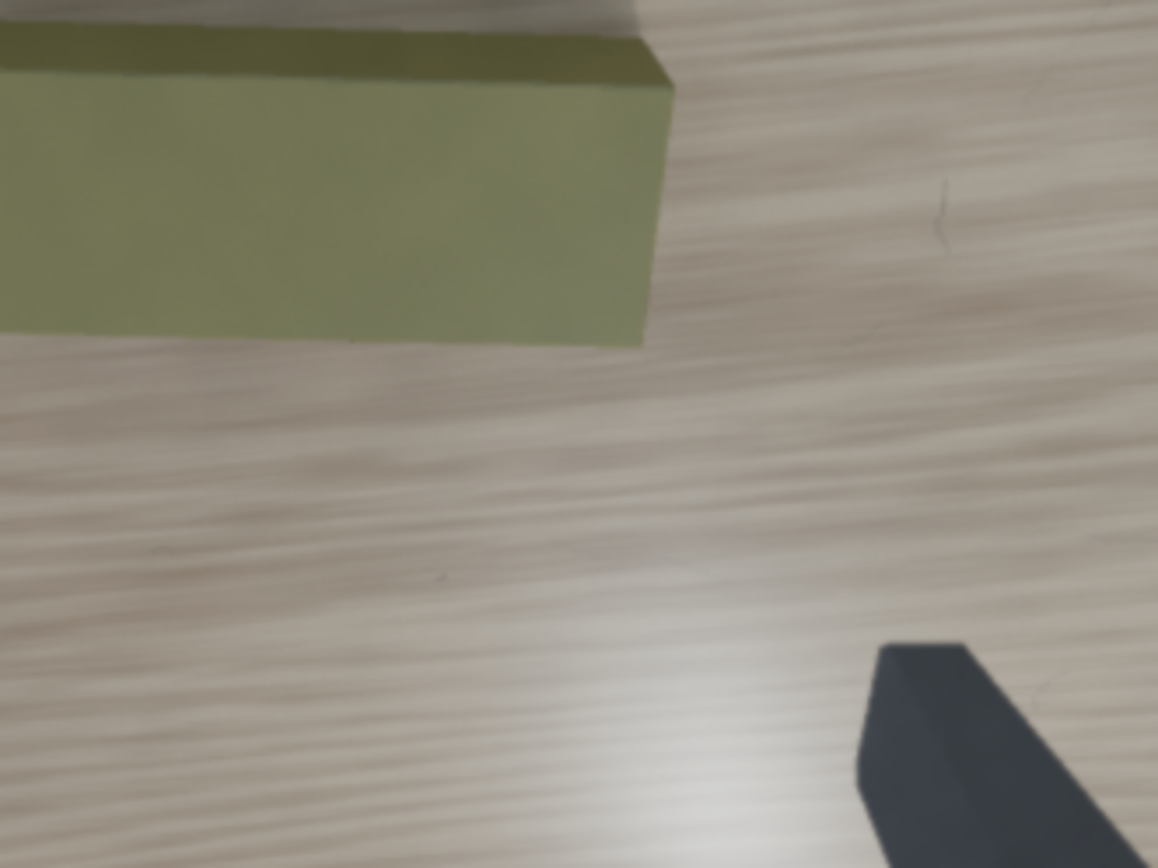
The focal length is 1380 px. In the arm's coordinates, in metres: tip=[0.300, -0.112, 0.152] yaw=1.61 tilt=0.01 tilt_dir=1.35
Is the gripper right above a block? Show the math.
Block: at (302, 183)
Going straight down, the gripper lands at: (379, 279)
Gap right in the image ≈ -0.011 m
Gap up in the image ≈ 0.015 m
Image right, in the arm's axes = (cos(yaw), sin(yaw)) = (cos(1.61), sin(1.61)) = (-0.039, 0.999)
Image up, in the arm's axes = (-sin(yaw), cos(yaw)) = (-0.999, -0.039)
Move = gap right · image right + gap up · image up = -0.011 · (-0.039, 0.999) + 0.015 · (-0.999, -0.039) = (-0.015, -0.012) m
New position = tip + move = (0.300, -0.112) + (-0.015, -0.012) = (0.285, -0.124) m
Distance to move = √((-0.015)² + (-0.012)²) = 0.019 m
Lined up (within 0.02 m)? 0.019 < 0.02, so yes
